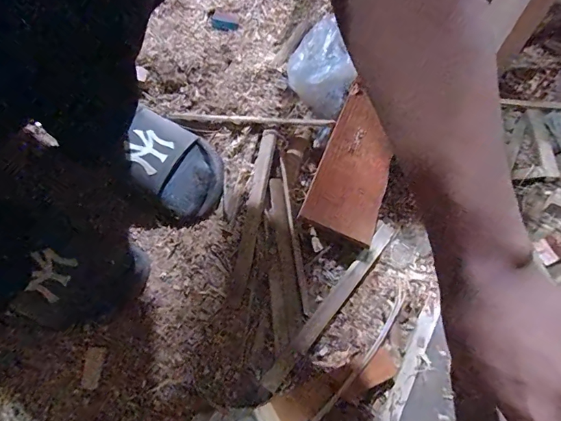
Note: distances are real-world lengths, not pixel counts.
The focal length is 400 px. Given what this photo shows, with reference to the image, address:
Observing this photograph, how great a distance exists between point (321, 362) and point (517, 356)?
240 millimetres

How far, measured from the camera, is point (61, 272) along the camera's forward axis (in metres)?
0.452

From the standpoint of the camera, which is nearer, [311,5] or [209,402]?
[209,402]

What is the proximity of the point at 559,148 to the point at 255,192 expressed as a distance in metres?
0.399

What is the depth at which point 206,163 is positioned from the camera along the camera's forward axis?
522 mm

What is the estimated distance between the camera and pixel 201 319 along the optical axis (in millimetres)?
456

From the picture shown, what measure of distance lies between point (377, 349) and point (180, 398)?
21.5 cm

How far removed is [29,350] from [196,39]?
485 millimetres

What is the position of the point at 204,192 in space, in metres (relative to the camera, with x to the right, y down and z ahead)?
(-0.096, -0.024, 0.504)

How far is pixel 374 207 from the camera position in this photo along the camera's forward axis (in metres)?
0.466

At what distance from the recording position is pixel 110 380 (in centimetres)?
43.3

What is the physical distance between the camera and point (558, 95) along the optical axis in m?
0.559

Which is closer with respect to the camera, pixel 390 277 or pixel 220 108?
pixel 390 277

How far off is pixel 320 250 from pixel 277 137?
15.7 cm

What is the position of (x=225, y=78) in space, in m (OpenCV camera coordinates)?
(-0.082, -0.197, 0.590)

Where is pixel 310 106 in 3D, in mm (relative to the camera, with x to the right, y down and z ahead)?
(41, -144, 551)

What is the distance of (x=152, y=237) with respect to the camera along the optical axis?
509mm

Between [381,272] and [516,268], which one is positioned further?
[381,272]

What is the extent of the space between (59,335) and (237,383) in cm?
21.2

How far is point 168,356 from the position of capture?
436 mm

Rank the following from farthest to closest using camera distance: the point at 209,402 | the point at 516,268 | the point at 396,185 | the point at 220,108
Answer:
the point at 220,108 → the point at 396,185 → the point at 209,402 → the point at 516,268

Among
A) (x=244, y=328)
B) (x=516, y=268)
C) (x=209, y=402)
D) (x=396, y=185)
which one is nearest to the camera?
(x=516, y=268)

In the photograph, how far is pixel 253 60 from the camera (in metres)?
0.591
